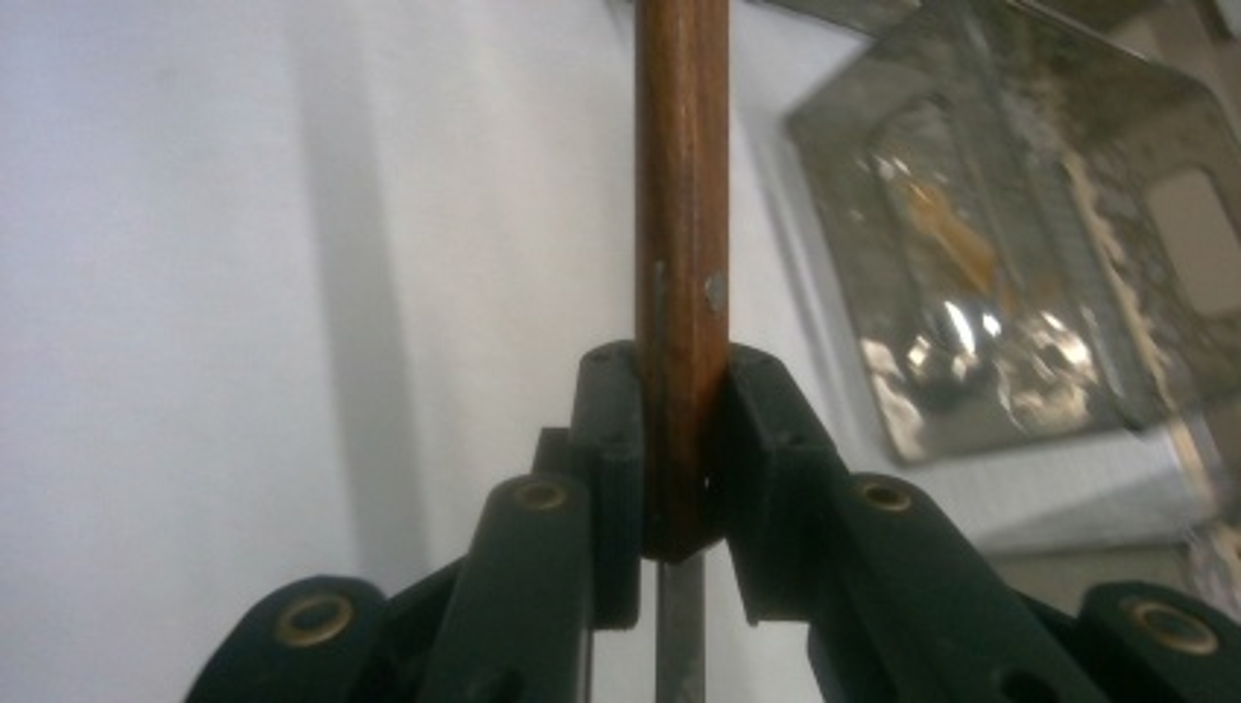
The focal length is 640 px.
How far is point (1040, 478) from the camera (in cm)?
28.1
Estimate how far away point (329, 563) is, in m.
0.131
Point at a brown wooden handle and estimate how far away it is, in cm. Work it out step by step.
Pixel: (680, 177)
Endpoints: (636, 281), (727, 281)
Apparent span = 727 - 636 = 91 px
Actual span ≈ 1.3 cm
Distance = focal length · actual span / apparent span = 640 · 1.3 / 91 = 9.1 cm
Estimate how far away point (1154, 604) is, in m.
0.059
